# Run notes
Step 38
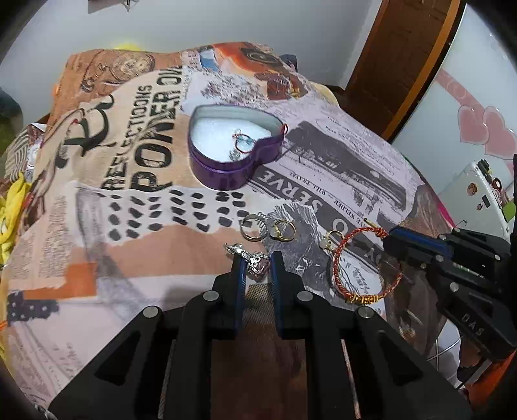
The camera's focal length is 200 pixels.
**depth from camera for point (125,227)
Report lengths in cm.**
about 11.7 centimetres

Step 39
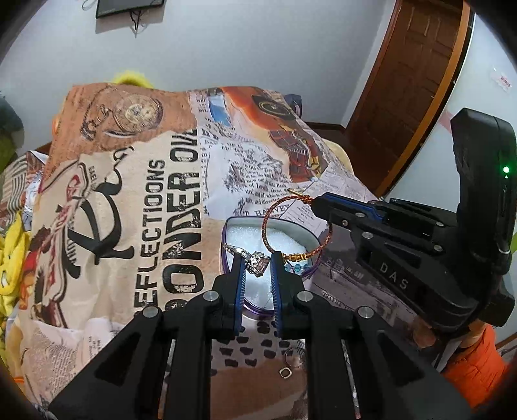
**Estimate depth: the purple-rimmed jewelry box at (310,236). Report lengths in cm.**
about 19.7 centimetres

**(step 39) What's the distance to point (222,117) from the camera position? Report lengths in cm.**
about 51.6 centimetres

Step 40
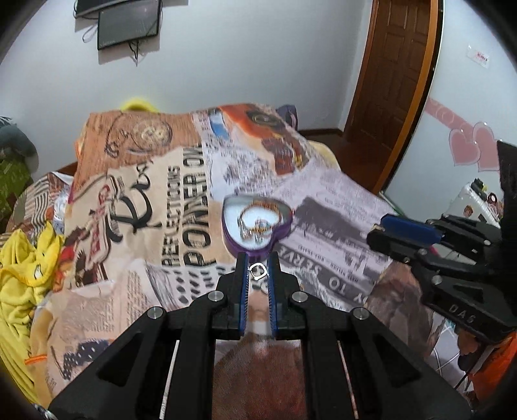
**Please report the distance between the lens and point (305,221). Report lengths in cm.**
about 30.1 centimetres

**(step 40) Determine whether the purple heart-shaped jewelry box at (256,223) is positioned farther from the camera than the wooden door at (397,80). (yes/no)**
no

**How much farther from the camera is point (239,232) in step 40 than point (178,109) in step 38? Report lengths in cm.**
5.0 centimetres

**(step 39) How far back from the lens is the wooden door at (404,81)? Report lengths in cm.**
about 111.3 centimetres

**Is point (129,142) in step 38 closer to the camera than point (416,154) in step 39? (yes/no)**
yes

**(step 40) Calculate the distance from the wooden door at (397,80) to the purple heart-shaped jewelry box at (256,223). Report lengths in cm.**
about 192.5 centimetres

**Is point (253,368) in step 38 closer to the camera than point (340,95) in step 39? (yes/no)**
yes

